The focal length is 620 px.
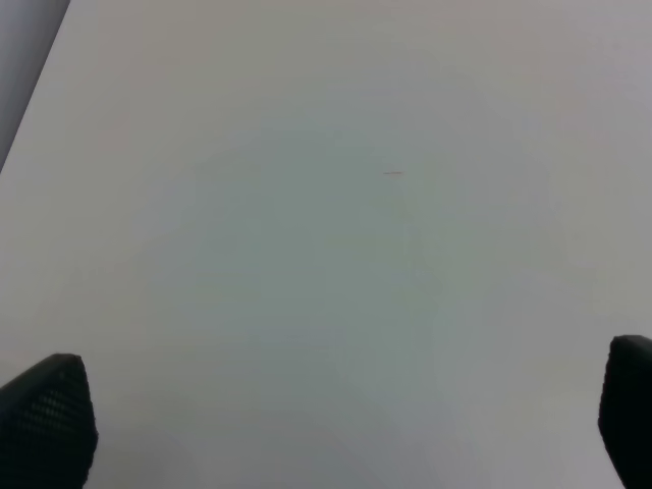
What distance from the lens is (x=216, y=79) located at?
0.501 m

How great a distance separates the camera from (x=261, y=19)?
0.539 meters

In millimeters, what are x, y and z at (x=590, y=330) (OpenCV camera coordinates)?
(160, 52, 383)

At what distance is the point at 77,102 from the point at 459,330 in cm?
34.0

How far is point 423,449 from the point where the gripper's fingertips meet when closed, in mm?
248

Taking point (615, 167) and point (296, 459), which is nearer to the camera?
point (296, 459)

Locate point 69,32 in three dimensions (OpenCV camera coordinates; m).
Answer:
(-0.221, -0.183, 0.535)

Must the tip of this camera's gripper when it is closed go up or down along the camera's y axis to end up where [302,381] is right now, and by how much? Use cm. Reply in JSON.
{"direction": "down", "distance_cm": 5.3}

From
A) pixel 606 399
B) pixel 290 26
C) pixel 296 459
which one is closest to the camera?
pixel 606 399

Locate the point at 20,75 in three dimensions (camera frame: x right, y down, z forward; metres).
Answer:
(-0.252, -0.139, 0.512)

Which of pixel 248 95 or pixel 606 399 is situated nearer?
pixel 606 399

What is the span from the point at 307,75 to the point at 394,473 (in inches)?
12.25

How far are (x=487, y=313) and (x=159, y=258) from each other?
0.216m

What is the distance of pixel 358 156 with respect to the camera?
1.504 feet

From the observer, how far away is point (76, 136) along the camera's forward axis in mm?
473

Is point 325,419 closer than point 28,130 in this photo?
Yes

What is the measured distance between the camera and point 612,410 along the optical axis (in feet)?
0.384

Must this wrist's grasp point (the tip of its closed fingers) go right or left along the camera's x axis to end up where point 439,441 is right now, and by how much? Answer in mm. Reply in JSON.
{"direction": "right", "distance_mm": 58}

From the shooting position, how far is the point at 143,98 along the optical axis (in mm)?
491

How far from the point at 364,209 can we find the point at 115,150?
19.1 cm

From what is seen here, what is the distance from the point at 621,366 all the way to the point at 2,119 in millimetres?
505

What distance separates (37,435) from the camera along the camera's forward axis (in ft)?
0.329

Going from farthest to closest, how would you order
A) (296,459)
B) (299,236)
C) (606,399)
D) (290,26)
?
(290,26)
(299,236)
(296,459)
(606,399)

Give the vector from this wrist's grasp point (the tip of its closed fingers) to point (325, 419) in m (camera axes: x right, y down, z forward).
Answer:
(-0.006, 0.072, 0.238)

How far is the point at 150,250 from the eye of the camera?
1.375 feet

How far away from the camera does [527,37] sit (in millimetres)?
525

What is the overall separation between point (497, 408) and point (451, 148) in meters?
0.194
